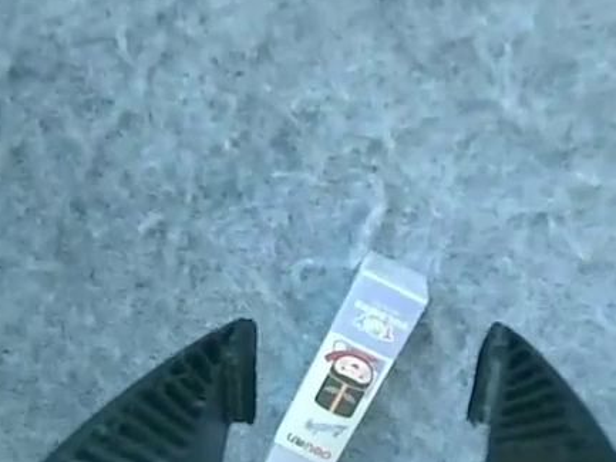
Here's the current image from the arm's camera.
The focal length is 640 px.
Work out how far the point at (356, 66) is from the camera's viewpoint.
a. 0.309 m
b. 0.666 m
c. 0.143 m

c.

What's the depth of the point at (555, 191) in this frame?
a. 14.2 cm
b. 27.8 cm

a.

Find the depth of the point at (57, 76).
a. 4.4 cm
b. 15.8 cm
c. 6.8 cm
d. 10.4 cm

b.

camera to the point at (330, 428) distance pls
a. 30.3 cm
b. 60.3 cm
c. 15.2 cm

c.

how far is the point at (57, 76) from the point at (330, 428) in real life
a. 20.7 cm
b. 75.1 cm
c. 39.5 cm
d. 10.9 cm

d.

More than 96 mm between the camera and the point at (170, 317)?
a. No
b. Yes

b.

